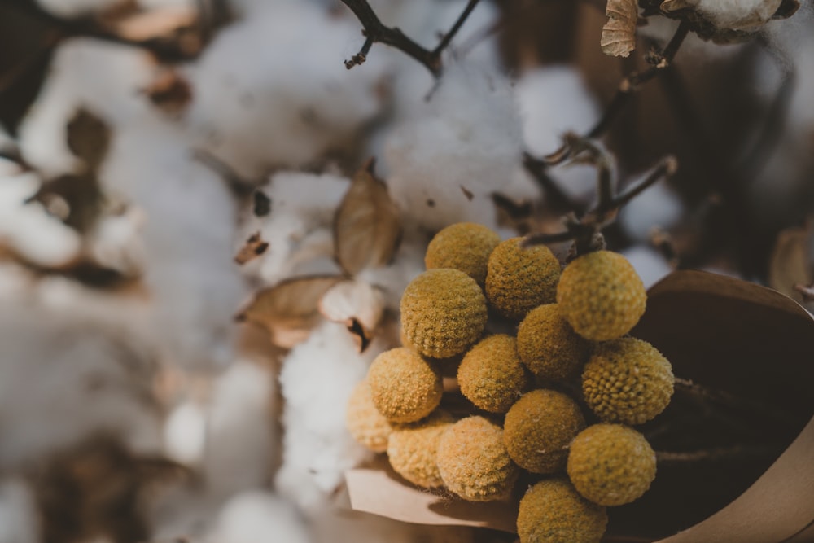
[request] What is the length of the brown dried leaf located at column 366, row 224 at its widest or tallest, whichever is longer?
[reply] 4.6 cm
[request] How far does the brown dried leaf located at column 366, row 224 lie from the point of view of this shot?
[reply] 32.1 cm
[request] Could you tell me the width of the dried flower ball located at column 601, row 295?
[reply] 2.6 cm
[request] Determine the physical width of the fuzzy yellow pompom located at column 443, row 313.
[reply] 2.9 cm
